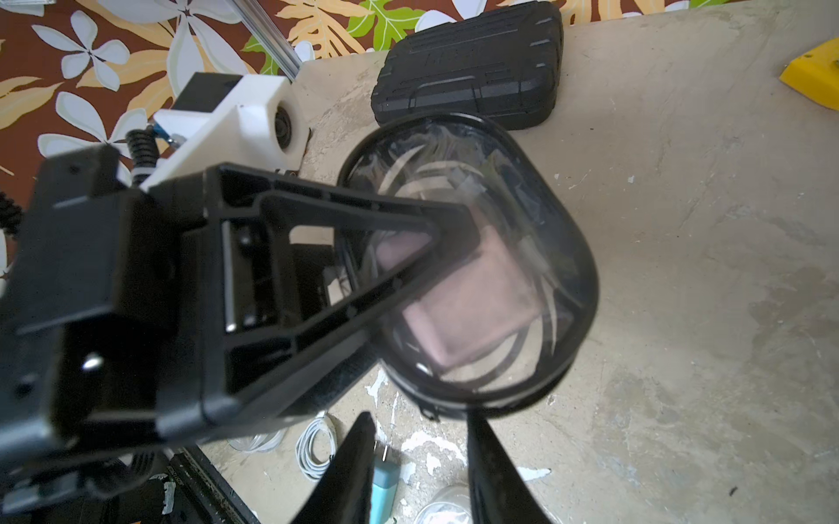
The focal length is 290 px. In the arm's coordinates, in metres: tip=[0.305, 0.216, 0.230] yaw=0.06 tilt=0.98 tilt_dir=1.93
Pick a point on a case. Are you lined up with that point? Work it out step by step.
Case: pixel (482, 64)
Where the gripper would land if lowered straight down: (513, 421)
Error right in the picture: about 0.023 m (measured parallel to the ground, though from here the point appears left of the landing spot)
Error up in the picture: about 0.359 m
Picture right, in the arm's axes = (cos(yaw), sin(yaw)) = (cos(0.06), sin(0.06)) = (0.998, 0.060)
Picture up, in the arm's axes = (-sin(yaw), cos(yaw)) = (-0.060, 0.998)
Move = error right * picture right + error up * picture up = 0.023 * (0.998, 0.060) + 0.359 * (-0.060, 0.998) = (0.001, 0.360) m
New position = tip + move = (0.305, 0.216) + (0.001, 0.360) = (0.306, 0.576) m
Length of the move = sqrt(0.001^2 + 0.360^2) = 0.360 m
Lined up (within 0.02 m)? 0.360 >= 0.02, so no
